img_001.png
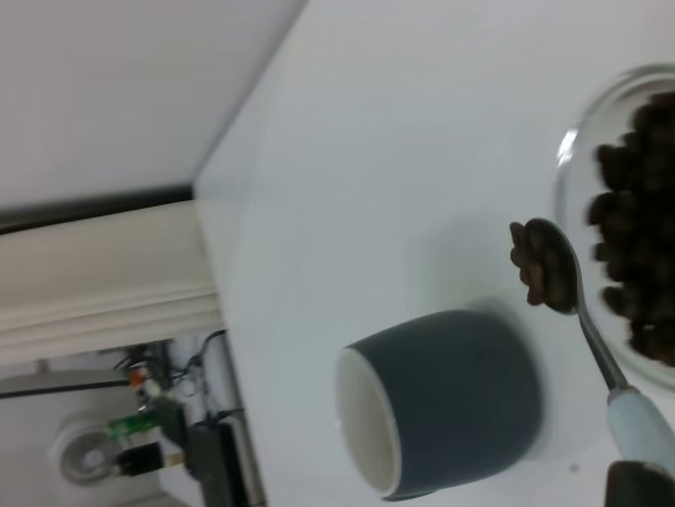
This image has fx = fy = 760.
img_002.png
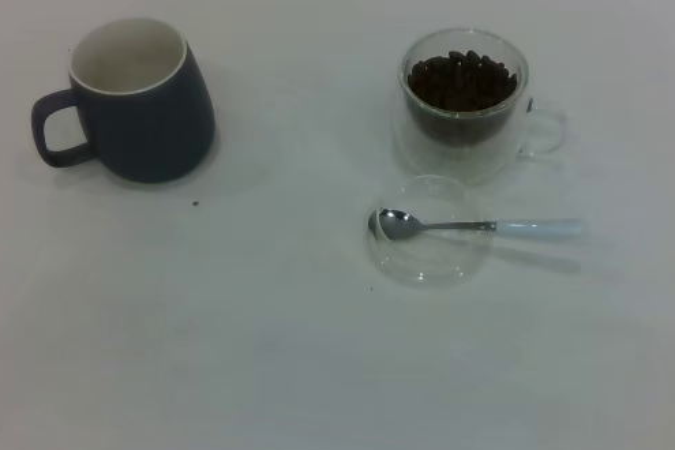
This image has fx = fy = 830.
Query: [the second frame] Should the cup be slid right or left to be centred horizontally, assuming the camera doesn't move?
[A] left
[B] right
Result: B
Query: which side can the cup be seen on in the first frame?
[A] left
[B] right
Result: B
